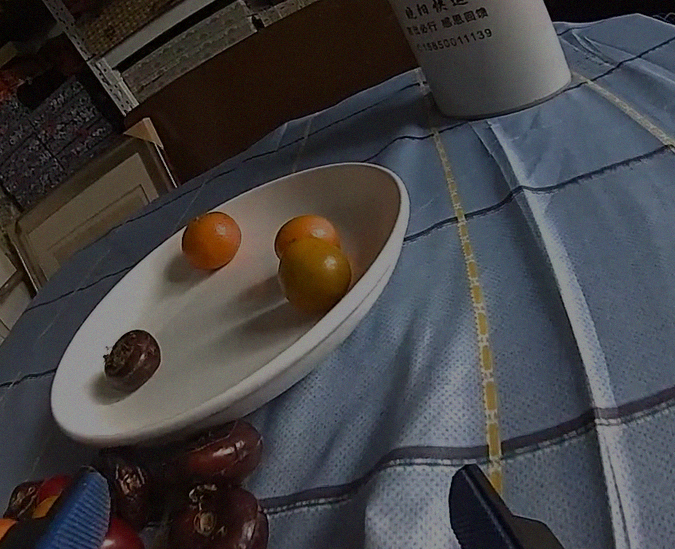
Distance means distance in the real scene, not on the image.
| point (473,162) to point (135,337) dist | 264 mm |
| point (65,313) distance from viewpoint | 518 mm |
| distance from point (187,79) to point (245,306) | 1089 mm |
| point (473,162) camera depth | 347 mm |
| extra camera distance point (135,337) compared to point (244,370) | 39 mm |
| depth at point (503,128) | 376 mm |
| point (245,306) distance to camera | 308 mm |
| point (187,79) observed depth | 1192 mm |
